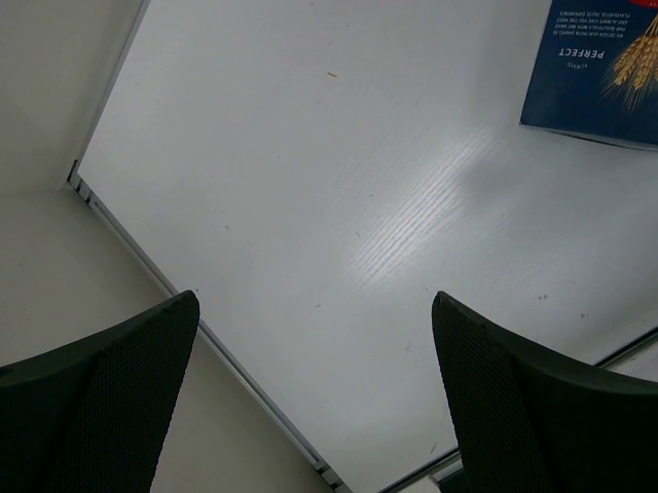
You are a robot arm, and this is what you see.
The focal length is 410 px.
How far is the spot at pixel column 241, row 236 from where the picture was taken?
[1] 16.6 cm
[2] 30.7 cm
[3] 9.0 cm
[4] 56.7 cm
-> [4]
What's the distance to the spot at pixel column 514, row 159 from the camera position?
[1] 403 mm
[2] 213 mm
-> [1]
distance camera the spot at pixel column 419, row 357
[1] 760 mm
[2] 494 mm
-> [2]
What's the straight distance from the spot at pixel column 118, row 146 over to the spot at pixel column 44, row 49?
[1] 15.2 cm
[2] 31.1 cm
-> [1]
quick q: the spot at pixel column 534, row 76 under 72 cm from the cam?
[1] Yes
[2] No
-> [1]
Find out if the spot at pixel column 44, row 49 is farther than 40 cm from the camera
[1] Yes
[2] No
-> [1]
